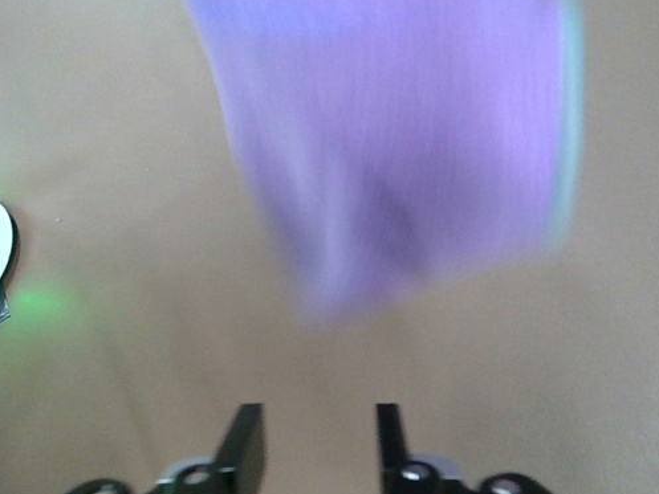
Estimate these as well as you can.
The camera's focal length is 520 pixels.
pixel [48, 278] distance from lens: 63.5cm.
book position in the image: Not in the image.
pixel [532, 52] observed depth: 27.1cm.
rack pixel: No rack in view.
